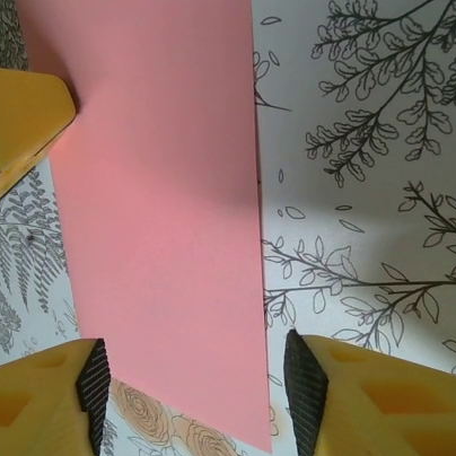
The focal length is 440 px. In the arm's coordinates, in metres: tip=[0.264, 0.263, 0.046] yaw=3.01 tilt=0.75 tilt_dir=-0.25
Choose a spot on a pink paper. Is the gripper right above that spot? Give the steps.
Pink paper: at (136, 5)
Where the gripper would land: (285, 287)
Offset right in the image ≈ -0.050 m
Offset up in the image ≈ 0.072 m
Image right, in the arm's axes = (cos(yaw), sin(yaw)) = (cos(3.01), sin(3.01)) = (-0.991, 0.131)
Image up, in the arm's axes = (-sin(yaw), cos(yaw)) = (-0.131, -0.991)
Move = offset right · image right + offset up · image up = -0.050 · (-0.991, 0.131) + 0.072 · (-0.131, -0.991) = (0.040, -0.078) m
New position = tip + move = (0.264, 0.263) + (0.040, -0.078) = (0.304, 0.185) m
Distance to move = √(0.040² + (-0.078)²) = 0.088 m
Lined up (within 0.02 m)? 0.088 ≥ 0.02, so no
